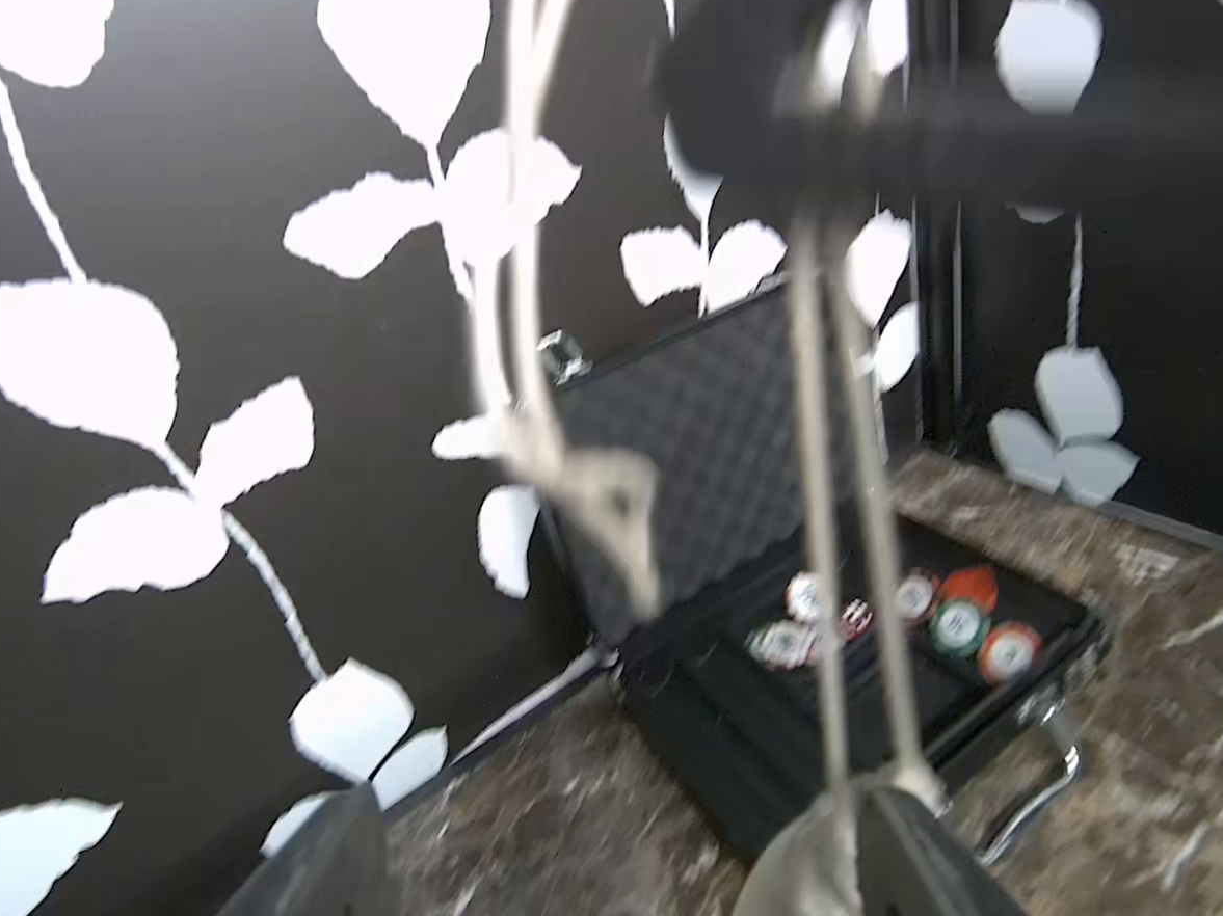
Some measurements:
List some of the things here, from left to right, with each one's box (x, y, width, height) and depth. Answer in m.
black open case: [548, 287, 561, 570], 0.568 m
poker chip: [746, 620, 70, 50], 0.553 m
poker chip: [786, 571, 36, 52], 0.578 m
poker chip: [896, 569, 42, 57], 0.557 m
poker chip: [931, 599, 57, 60], 0.519 m
poker chip: [936, 565, 62, 49], 0.544 m
poker chip: [977, 622, 65, 62], 0.488 m

